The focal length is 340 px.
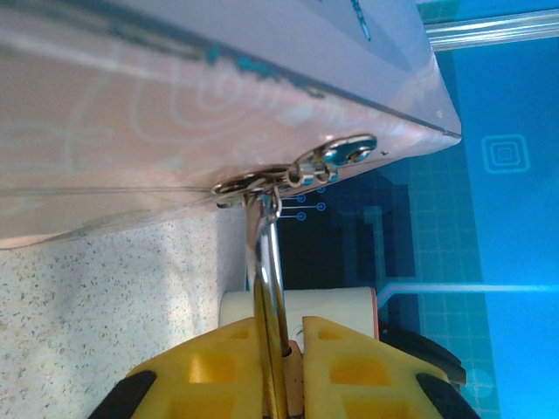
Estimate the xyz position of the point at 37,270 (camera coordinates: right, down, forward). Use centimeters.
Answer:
(-12.9, 3.3, 18.0)

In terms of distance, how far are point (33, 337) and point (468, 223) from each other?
64.2cm

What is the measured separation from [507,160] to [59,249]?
707 mm

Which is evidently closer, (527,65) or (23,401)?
(23,401)

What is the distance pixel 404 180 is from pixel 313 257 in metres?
0.230

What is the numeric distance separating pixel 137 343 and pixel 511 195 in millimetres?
645

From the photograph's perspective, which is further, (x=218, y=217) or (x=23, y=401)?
(x=218, y=217)

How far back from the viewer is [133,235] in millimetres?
266

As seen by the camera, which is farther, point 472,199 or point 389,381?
point 472,199

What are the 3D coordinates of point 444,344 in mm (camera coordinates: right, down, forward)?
(280, 230, 573)

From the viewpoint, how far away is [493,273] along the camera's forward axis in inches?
23.00

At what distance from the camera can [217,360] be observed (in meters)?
0.072

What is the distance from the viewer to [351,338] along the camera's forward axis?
0.076m

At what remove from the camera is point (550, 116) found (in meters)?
0.627

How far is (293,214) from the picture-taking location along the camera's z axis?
2.205ft

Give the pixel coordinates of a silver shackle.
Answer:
(268, 262)

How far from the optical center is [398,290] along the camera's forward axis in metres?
0.606

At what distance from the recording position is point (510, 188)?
2.005ft
